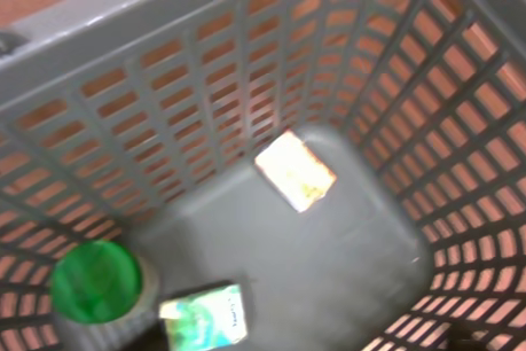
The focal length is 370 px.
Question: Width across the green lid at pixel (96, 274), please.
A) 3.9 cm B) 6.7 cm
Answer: B)

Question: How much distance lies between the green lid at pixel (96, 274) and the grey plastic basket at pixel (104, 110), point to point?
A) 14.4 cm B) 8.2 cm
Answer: A)

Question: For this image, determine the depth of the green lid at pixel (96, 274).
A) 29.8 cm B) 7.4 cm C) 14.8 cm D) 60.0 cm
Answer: A)

